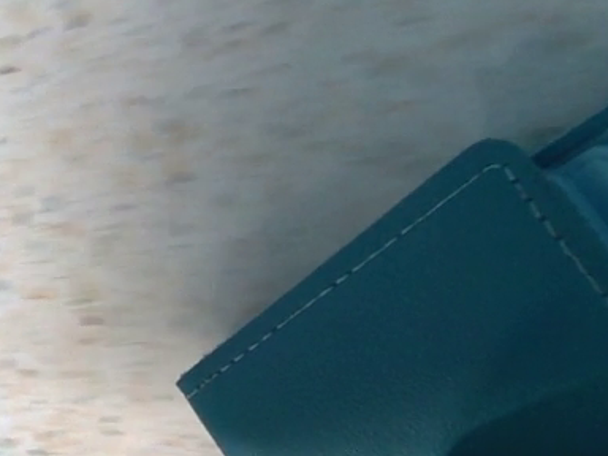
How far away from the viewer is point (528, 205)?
76 millimetres

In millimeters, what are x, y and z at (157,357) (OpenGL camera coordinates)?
(-29, -26, -120)

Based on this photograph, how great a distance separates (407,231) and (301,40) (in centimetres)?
3.8

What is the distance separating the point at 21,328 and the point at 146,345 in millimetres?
35

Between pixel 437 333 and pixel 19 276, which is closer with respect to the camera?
pixel 437 333

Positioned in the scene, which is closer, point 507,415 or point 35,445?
point 507,415

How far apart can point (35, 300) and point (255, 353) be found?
0.204ft

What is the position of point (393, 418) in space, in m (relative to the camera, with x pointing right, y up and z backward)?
(0.013, -0.027, -0.087)

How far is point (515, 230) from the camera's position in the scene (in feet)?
0.253

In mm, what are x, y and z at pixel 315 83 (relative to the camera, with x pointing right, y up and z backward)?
(2, 23, -101)

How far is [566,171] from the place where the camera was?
79 millimetres

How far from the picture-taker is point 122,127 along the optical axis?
0.378ft

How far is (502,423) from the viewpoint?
8.1 cm

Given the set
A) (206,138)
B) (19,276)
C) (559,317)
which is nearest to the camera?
(559,317)

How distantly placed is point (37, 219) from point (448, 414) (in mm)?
91

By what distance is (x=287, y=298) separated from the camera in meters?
0.092

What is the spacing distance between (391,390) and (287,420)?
1.8 cm

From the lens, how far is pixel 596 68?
87mm

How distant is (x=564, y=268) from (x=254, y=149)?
0.053 meters

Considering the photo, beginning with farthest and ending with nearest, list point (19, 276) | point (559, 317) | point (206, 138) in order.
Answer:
point (19, 276)
point (206, 138)
point (559, 317)

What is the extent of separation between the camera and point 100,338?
0.410 feet

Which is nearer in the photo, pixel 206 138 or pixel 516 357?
pixel 516 357

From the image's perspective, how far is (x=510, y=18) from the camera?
0.090 meters
